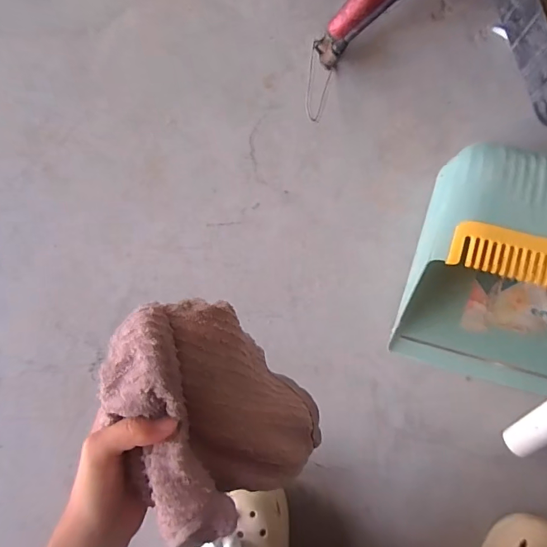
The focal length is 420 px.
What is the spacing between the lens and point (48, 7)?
54.2 cm

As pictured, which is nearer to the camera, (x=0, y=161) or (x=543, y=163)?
(x=543, y=163)

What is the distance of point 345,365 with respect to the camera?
0.515 meters

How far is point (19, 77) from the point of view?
1.754ft

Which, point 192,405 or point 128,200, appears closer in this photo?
point 192,405

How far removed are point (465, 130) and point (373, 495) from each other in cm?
45.9

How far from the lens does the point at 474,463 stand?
1.644ft

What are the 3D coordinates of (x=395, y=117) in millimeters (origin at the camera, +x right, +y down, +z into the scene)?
(152, -197, 539)

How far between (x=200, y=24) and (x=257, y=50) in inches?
3.29

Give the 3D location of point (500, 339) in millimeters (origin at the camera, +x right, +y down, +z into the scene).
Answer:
(261, 77, 508)

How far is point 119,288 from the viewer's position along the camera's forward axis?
1.726ft

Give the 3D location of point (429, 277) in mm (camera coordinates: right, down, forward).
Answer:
(181, 4, 506)

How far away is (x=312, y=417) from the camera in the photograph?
1.174 ft

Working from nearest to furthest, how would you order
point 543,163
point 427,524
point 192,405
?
point 192,405 < point 543,163 < point 427,524

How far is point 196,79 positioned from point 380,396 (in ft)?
1.512

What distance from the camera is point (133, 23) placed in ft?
1.770

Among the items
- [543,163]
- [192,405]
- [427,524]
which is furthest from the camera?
[427,524]

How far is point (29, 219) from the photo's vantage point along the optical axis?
53.0cm

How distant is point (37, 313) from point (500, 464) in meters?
0.586

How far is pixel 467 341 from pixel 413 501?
19.8 centimetres

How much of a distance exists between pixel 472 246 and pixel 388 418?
0.223 meters

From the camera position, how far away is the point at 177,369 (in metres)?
0.270
